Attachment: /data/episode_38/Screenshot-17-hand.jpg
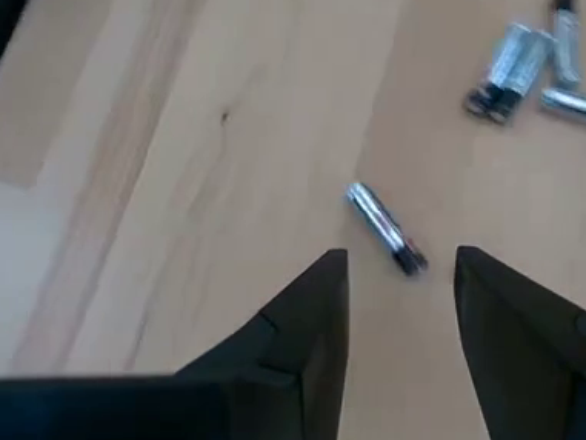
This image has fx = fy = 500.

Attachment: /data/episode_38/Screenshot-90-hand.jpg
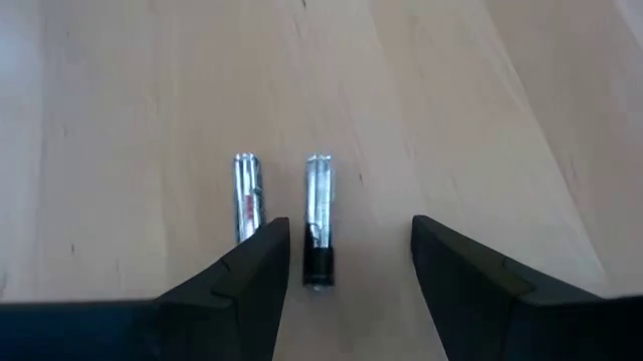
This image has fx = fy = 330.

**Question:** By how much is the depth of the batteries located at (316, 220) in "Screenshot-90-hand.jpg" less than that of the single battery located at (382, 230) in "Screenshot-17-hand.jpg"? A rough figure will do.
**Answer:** 4 in.

